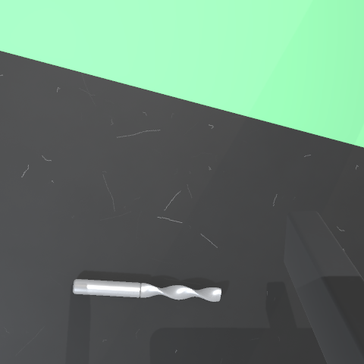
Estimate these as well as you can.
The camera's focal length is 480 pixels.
1. What distance separates the spot at pixel column 327, row 354 from the camera?
Roughly 10.7 cm.
2. For this image, determine the depth of the spot at pixel column 73, row 29.
Roughly 37.0 cm.
3. Distance of the spot at pixel column 356, row 182 from the lens?
Roughly 41.4 cm.
4. How far off is the spot at pixel column 266, row 167 from whoever took this picture?
Roughly 40.4 cm.
